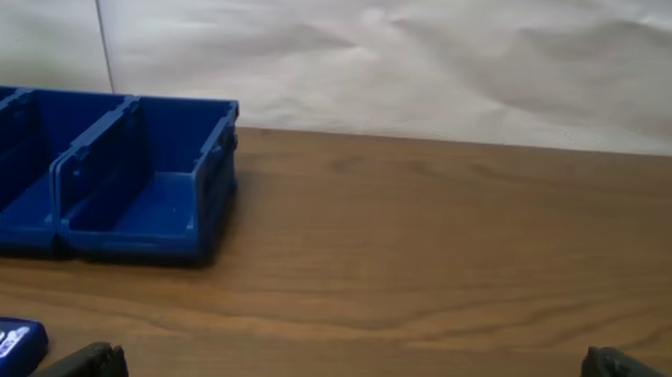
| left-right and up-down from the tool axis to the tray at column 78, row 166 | 8 inches left, 3 inches down. |
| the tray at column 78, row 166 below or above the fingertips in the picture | Above. |
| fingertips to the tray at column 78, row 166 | 13 inches. |
